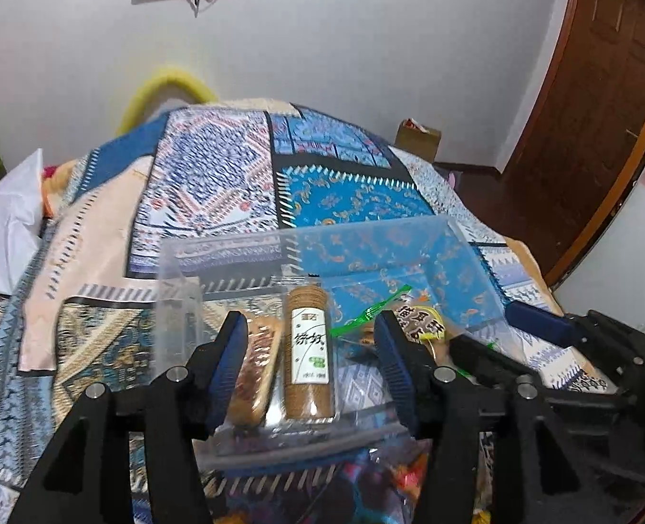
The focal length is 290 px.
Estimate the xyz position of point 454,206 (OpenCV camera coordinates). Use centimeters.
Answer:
(22.5, -9.0, 45.7)

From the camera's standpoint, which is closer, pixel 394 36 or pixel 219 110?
pixel 219 110

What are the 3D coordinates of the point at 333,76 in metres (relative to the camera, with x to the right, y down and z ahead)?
(0.055, -0.808, 1.102)

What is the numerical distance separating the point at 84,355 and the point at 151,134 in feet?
1.135

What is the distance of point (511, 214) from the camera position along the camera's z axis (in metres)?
1.651

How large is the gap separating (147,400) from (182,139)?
388 millimetres

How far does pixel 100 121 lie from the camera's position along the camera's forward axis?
34.35 inches

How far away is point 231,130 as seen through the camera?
37.6cm

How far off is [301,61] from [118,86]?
2.545 feet

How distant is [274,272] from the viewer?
0.282 metres

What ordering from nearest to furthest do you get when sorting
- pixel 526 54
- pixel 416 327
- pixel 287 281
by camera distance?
pixel 416 327, pixel 287 281, pixel 526 54

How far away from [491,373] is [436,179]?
1.478 feet

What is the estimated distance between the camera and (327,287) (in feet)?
0.914

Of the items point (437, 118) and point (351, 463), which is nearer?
point (351, 463)

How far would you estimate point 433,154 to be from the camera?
118.4 centimetres

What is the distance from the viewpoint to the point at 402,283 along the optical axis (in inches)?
11.55

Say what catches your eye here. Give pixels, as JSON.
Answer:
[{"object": "clear box", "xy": [455, 240]}]

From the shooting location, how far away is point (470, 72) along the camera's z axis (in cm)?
121.7
